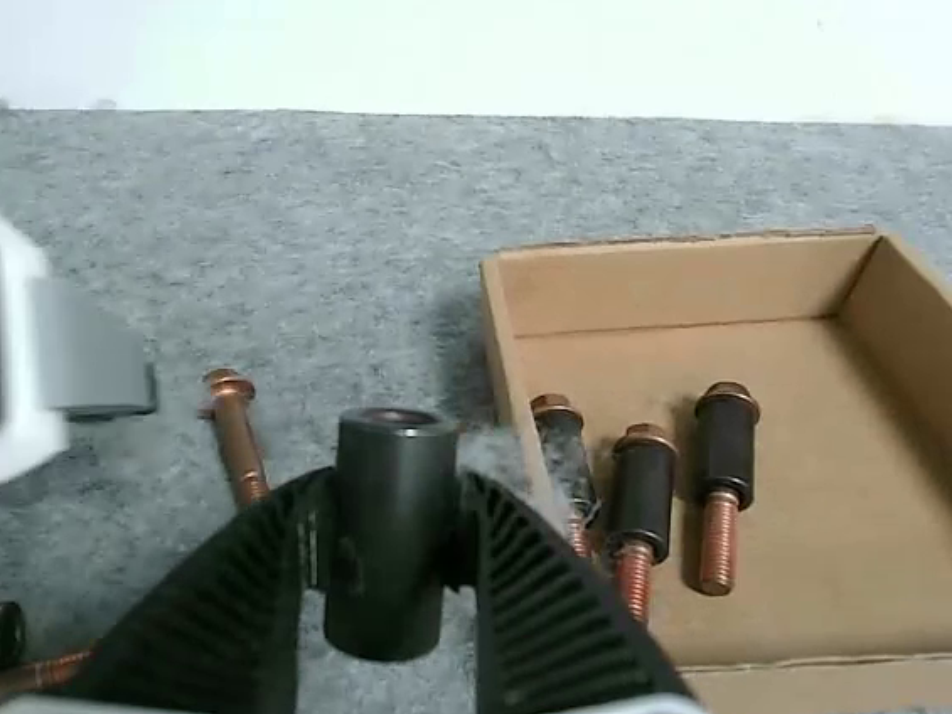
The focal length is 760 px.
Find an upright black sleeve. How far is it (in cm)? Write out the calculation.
Position in the image: (386, 536)
Opposite edges: (388, 661), (397, 410)
Apparent size = √((397 - 388)² + (661 - 410)²) = 251 px
Real size ≈ 3.9 cm
Distance = focal length · real size / apparent size = 760 · 3.9 / 251 = 11.8 cm
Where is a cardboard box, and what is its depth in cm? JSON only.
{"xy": [666, 285], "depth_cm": 28.3}
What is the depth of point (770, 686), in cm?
17.2
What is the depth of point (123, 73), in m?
0.422
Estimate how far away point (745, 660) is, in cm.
20.0
